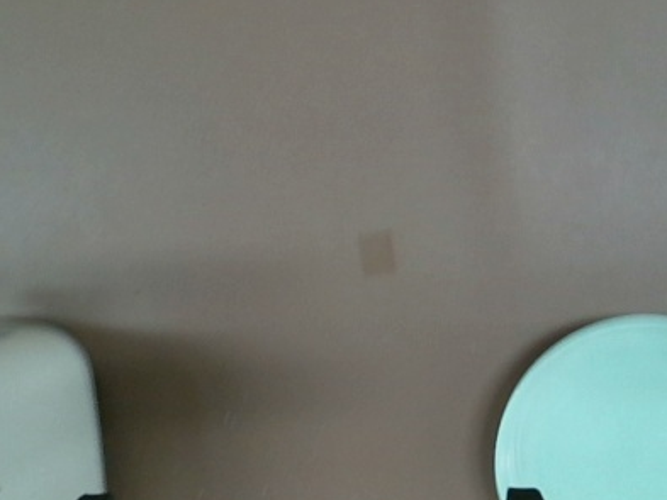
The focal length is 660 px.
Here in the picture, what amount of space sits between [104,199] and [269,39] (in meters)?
0.165

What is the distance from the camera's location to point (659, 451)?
455 millimetres

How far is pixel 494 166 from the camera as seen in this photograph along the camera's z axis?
461 millimetres

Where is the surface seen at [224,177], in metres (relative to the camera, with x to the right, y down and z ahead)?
(-0.078, -0.052, 0.476)

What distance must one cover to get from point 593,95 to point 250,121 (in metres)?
0.241

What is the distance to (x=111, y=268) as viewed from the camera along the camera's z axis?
48.6cm

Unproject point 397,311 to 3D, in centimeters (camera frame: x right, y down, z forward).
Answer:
(4.7, 4.4, 47.2)

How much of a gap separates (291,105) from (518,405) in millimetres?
264

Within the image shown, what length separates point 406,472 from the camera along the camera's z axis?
478 millimetres

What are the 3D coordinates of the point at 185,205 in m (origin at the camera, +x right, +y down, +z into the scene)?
(-0.106, -0.032, 0.479)

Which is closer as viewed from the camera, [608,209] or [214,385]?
[608,209]

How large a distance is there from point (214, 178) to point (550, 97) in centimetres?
24.4

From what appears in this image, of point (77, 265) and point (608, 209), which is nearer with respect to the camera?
point (608, 209)

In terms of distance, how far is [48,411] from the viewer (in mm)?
410

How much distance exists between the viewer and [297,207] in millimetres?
473

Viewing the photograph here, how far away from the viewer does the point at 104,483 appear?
0.481 metres

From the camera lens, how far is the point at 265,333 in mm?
480

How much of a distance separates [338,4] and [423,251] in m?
0.184

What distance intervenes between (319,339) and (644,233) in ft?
0.796

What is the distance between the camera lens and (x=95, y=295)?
0.488 metres
